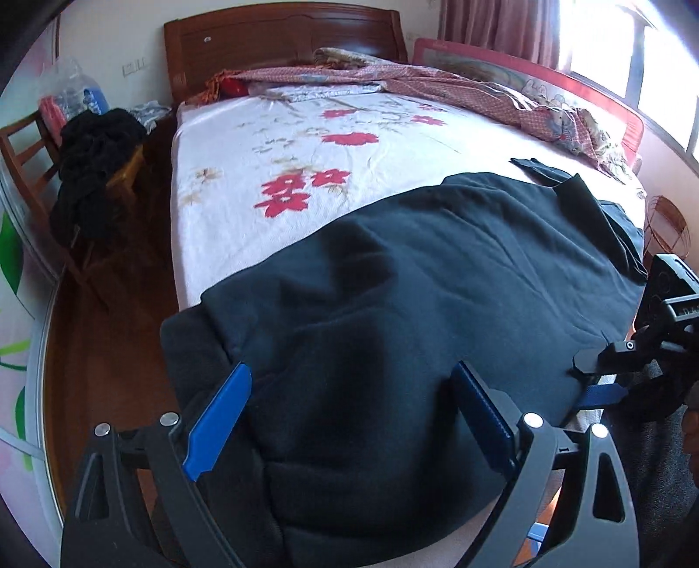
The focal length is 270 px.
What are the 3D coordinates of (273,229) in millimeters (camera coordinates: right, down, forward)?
(-71, -60, 241)

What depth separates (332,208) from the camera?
26.4 centimetres

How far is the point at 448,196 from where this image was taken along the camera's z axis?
210 mm

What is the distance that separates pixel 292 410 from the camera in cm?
10.7

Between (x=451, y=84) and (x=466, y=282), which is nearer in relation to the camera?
(x=466, y=282)

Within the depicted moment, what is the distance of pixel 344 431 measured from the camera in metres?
0.100

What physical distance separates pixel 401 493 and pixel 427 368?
2.27 inches

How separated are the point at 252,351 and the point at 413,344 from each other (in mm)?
79

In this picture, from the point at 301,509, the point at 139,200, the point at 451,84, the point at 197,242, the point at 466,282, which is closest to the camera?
the point at 301,509

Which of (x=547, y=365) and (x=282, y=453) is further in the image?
(x=547, y=365)

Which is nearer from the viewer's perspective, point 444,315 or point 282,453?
point 282,453

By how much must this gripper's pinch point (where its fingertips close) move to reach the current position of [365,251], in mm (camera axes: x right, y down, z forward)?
(10, -61, 34)

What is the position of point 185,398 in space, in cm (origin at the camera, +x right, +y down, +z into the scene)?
(-7.8, 5.0, 10.4)

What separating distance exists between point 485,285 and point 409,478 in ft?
0.416

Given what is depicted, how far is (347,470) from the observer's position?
90 mm

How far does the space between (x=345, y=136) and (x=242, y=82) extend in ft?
3.275

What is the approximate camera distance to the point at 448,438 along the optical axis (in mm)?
98

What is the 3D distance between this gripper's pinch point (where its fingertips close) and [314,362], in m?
0.019

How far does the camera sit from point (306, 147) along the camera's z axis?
0.387 metres

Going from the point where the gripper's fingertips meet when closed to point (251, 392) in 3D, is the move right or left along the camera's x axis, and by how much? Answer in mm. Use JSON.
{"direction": "left", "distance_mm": 44}

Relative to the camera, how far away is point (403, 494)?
8.5 cm

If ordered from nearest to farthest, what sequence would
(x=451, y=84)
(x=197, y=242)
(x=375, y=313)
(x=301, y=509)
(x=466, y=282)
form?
1. (x=301, y=509)
2. (x=375, y=313)
3. (x=466, y=282)
4. (x=197, y=242)
5. (x=451, y=84)

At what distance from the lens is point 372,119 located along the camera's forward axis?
0.532 metres

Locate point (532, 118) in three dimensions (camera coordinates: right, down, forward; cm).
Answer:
(64.6, -61.8, 62.9)

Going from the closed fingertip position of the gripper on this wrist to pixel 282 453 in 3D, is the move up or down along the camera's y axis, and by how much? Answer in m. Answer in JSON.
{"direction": "down", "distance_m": 0.033}

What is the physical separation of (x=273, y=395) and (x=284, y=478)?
0.124ft

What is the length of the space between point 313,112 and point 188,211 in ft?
1.670
